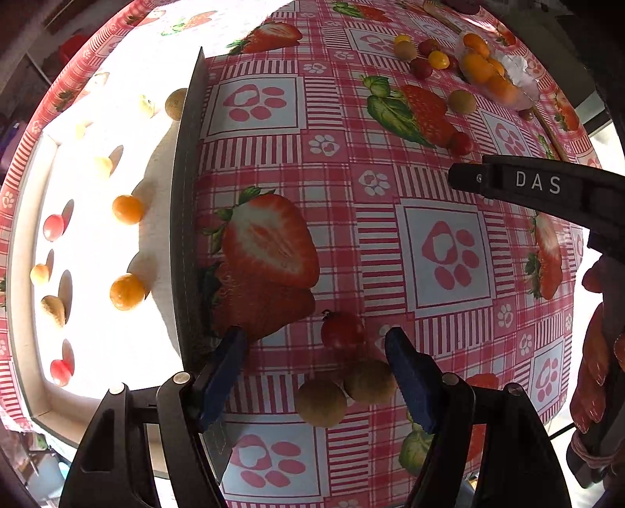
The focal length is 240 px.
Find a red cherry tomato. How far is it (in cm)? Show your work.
Location: (341, 328)
Endpoints: (321, 328), (365, 334)
Apparent size = √((365 − 321)² + (334 − 328)²) = 44 px
Real size ≈ 2.2 cm
Depth = focal length × real size / apparent size = 240 × 2.2 / 44 = 12.0 cm
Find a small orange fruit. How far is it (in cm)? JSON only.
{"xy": [127, 293], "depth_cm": 10.1}
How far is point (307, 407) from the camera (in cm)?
10.1
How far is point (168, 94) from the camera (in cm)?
13.9
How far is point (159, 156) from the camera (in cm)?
13.0
